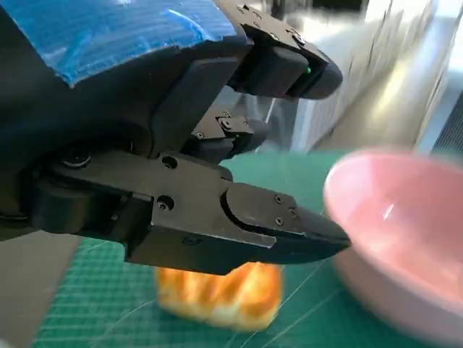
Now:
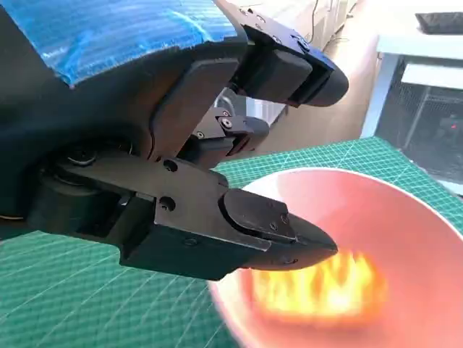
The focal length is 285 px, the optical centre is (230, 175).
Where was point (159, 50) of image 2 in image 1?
on the gripper
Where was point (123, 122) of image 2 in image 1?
on the gripper
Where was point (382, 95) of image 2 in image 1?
[440, 122]
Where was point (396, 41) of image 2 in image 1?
out of view
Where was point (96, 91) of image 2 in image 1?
on the gripper
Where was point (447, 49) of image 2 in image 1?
out of view
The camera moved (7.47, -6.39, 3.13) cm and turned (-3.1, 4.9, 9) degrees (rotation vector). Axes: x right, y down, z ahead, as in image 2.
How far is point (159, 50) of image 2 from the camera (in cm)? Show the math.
In image 1: it moves with the camera, so can't triangulate
Depth by eye ≈ 5.5 cm
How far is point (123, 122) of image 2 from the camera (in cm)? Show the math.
In image 1: it moves with the camera, so can't triangulate
Depth by eye ≈ 6.2 cm
